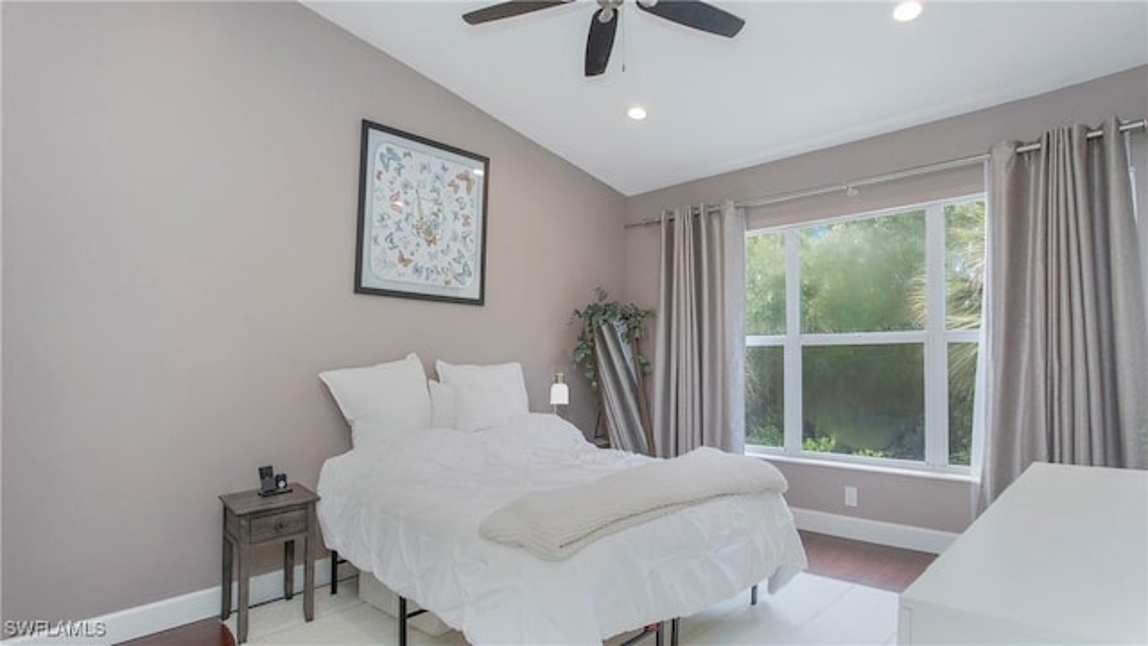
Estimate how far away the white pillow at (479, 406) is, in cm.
349.6
